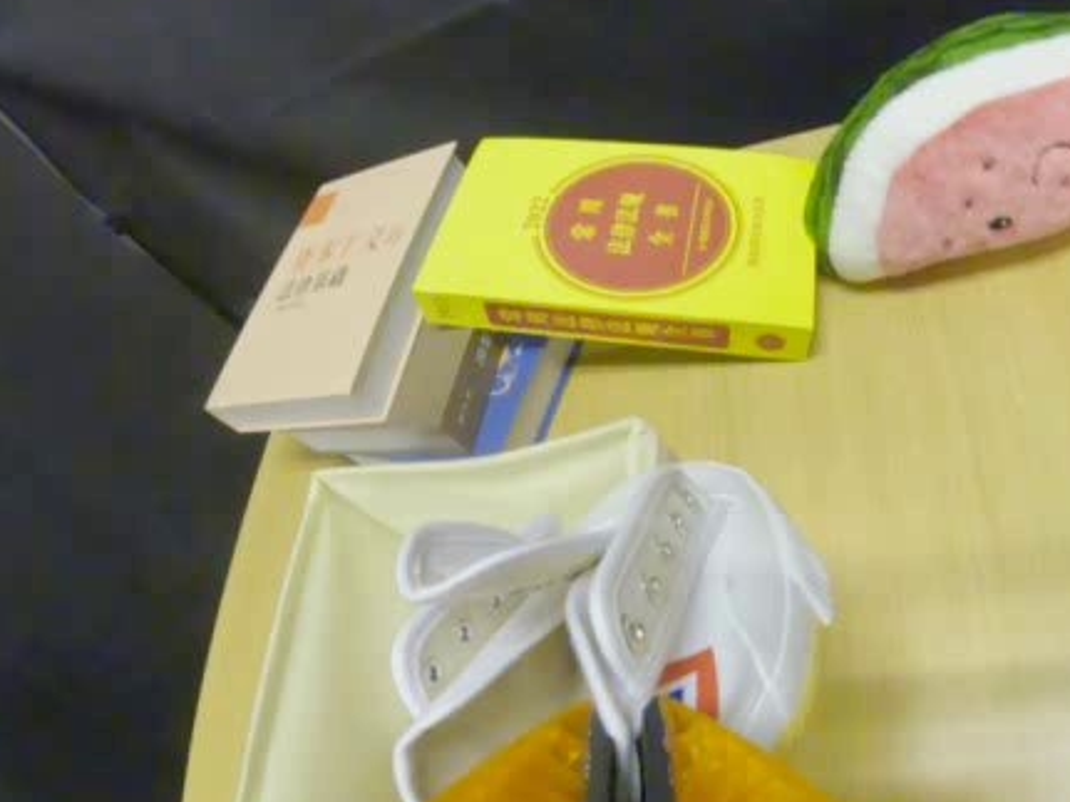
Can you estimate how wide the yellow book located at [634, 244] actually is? 10.3 in
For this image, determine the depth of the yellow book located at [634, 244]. 21.1 in
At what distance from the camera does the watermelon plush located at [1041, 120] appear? 16.9 in
